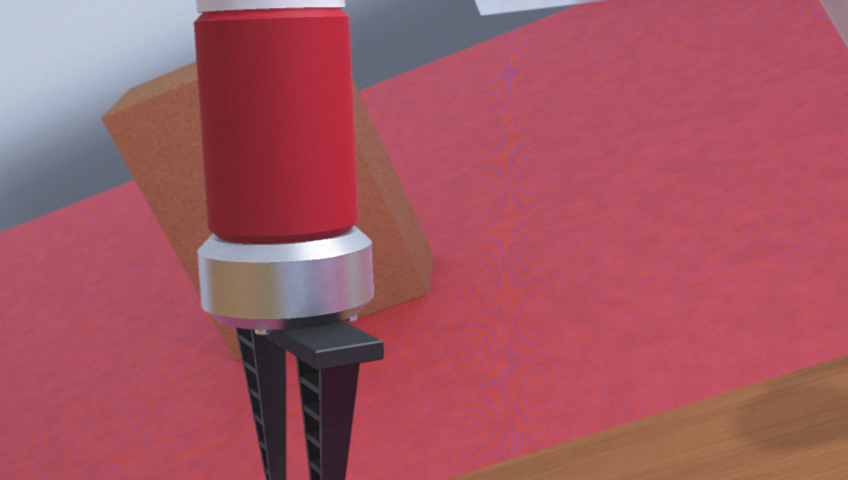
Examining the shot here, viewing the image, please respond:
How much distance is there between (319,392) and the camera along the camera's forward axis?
1.174 feet

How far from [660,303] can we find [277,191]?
88.05 inches

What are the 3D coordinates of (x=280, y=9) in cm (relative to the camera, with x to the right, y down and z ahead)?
(-4.3, -7.0, 35.5)

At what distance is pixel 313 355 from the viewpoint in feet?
1.129

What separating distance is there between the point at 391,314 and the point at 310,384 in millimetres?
2672

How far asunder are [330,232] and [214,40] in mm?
69

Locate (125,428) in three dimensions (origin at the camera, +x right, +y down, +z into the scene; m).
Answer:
(-0.781, 0.493, 3.079)

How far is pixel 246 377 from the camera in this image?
0.429m

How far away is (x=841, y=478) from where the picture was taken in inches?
32.75

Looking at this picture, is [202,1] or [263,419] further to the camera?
[263,419]

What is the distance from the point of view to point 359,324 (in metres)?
3.058

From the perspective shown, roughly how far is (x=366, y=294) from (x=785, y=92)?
3.092 metres

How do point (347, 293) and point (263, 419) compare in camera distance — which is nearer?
point (347, 293)

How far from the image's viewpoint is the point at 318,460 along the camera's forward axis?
0.378m

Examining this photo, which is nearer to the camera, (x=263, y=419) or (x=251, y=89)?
(x=251, y=89)

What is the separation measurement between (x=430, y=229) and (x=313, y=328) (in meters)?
3.076

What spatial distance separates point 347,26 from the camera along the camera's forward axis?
37.4 centimetres

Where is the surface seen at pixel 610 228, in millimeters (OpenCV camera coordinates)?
(468, -29, 2954)

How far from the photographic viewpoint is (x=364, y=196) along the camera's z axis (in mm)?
2941

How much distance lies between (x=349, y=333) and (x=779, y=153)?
2745 millimetres

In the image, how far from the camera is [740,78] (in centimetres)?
350.3
